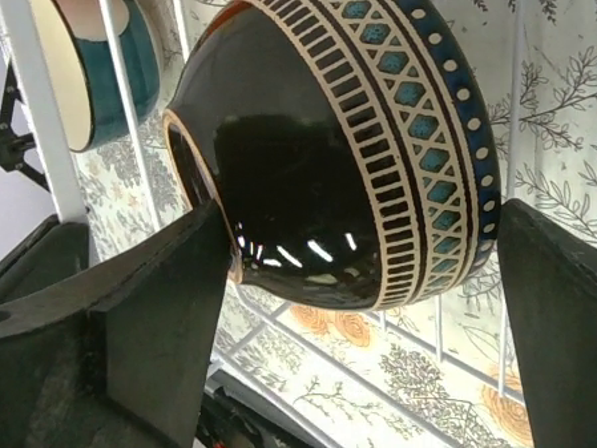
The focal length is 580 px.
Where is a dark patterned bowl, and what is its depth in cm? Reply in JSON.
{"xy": [327, 128], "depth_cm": 12.7}
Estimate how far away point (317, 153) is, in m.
0.128
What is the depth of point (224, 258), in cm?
14.1
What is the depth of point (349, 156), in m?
0.127
